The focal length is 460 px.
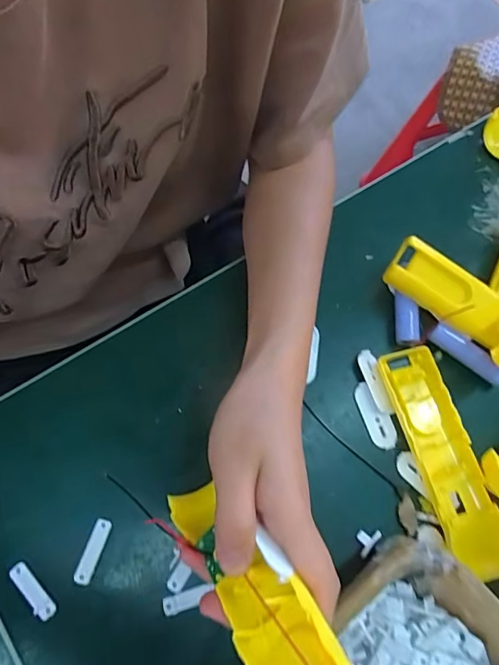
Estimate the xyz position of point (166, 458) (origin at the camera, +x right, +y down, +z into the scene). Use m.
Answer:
(-0.057, 0.087, 0.322)

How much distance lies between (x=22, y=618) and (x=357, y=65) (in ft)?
1.460

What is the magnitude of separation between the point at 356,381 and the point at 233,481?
0.162 m

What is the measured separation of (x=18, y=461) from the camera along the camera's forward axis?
0.327 metres

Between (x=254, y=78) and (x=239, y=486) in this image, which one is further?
(x=254, y=78)

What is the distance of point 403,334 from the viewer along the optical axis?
1.171 feet

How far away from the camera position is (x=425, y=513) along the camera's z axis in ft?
1.063

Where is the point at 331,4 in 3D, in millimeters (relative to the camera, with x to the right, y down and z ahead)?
(46, -183, 249)

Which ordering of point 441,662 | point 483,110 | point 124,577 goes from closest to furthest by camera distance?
point 441,662 → point 124,577 → point 483,110

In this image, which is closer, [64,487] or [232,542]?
[232,542]

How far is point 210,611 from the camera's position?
234mm

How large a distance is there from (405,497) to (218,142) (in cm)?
29.4

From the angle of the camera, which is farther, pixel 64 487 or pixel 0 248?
pixel 64 487

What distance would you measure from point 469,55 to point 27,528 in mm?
1053

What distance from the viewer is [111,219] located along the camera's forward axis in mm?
303

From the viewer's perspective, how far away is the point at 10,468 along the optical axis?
1.063 ft

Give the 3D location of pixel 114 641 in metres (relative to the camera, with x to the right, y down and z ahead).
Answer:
(-0.084, 0.193, 0.293)

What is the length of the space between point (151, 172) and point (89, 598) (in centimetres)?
27.3

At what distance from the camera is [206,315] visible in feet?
1.209

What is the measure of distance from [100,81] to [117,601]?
308 millimetres

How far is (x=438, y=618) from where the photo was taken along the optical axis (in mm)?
255

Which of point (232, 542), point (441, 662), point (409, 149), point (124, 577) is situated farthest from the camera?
point (409, 149)

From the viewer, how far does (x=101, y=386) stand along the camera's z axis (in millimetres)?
347
